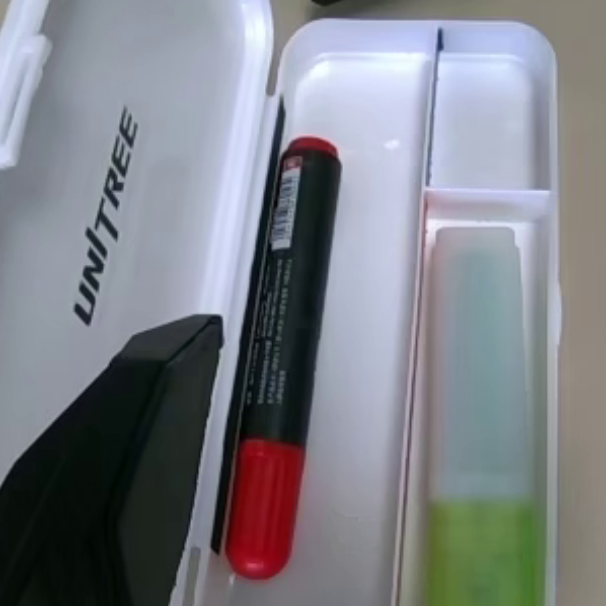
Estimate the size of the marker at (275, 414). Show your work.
Real span ≈ 12.6 cm
Edge pixels: (254, 579), (312, 139)
Span in pixels = √((312 − 254)² + (579 − 139)²) = 444 px
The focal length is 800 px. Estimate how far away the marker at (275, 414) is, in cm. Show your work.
Distance = focal length × real span / span in pixels = 800 × 12.6 / 444 = 22.7 cm
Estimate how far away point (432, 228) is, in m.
0.24
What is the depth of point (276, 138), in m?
0.25
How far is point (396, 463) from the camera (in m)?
0.21
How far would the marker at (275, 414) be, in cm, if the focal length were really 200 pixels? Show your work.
Distance = focal length × real span / span in pixels = 200 × 12.6 / 444 = 5.7 cm
